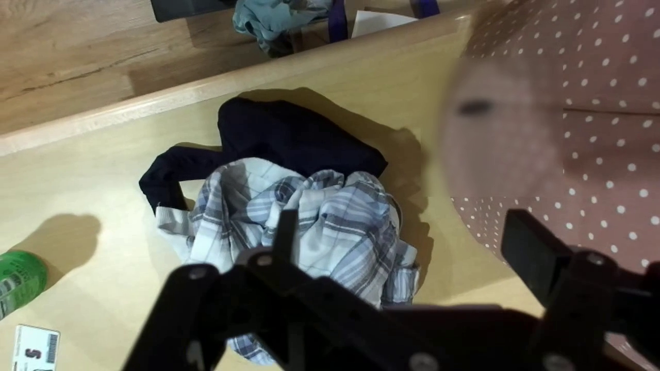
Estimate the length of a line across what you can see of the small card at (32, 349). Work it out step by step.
Actual span ≈ 5.4 cm
Edge pixels: (14, 347), (56, 353)
Span in pixels = √((56 − 14)² + (353 − 347)²) = 42 px
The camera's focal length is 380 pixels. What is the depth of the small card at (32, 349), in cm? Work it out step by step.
Depth = focal length × actual span / span in pixels = 380 × 5.4 / 42 = 48.9 cm
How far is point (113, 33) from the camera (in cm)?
85.8
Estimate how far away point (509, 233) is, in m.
0.156
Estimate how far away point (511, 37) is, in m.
0.338
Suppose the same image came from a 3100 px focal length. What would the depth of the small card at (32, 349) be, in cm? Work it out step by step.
Depth = focal length × actual span / span in pixels = 3100 × 5.4 / 42 = 398.6 cm
